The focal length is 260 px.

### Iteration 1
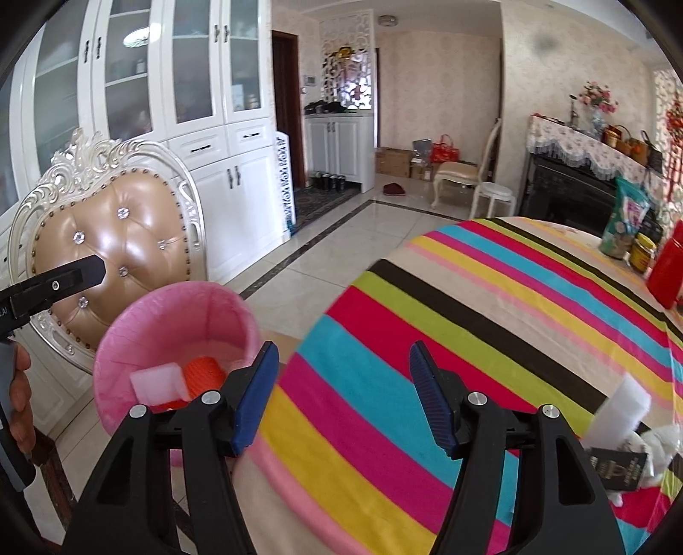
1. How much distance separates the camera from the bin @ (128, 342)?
0.29 m
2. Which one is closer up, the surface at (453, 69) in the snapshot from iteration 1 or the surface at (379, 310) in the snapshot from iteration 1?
the surface at (379, 310) in the snapshot from iteration 1
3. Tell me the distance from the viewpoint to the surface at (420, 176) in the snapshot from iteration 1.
3.61 m

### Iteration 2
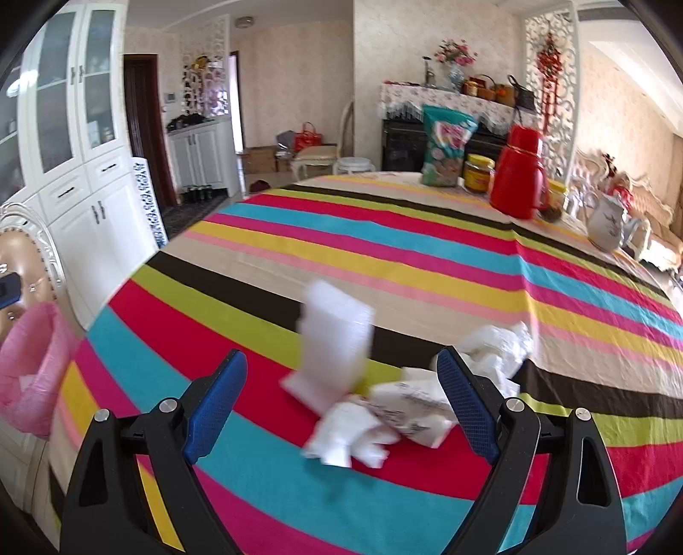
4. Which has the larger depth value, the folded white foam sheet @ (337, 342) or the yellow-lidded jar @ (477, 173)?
the yellow-lidded jar
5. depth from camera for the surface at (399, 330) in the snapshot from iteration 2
0.29 m

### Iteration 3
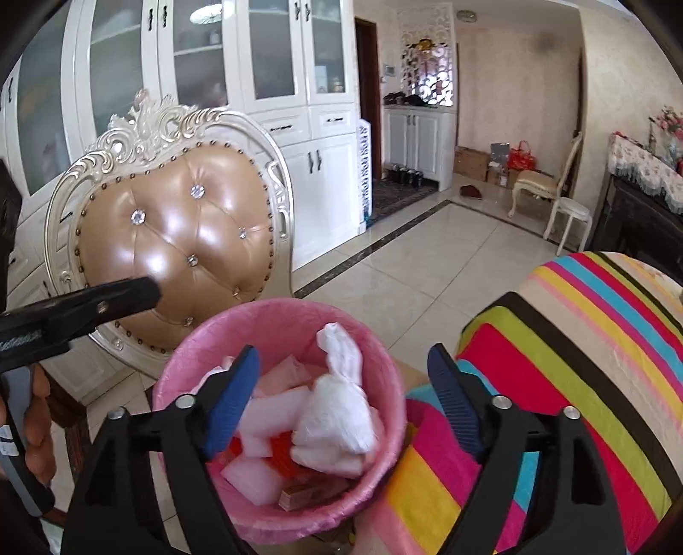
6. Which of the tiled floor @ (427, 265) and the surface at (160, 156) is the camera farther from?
the tiled floor @ (427, 265)
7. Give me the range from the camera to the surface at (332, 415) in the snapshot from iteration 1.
0.23 m
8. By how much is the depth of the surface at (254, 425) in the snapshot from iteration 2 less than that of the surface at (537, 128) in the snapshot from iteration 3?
2.23 m
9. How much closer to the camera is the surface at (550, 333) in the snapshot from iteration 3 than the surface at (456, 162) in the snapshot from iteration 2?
0.36 m
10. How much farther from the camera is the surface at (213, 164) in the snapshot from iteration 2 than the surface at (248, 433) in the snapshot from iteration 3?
2.43 m
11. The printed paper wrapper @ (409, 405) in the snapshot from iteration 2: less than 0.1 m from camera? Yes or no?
no
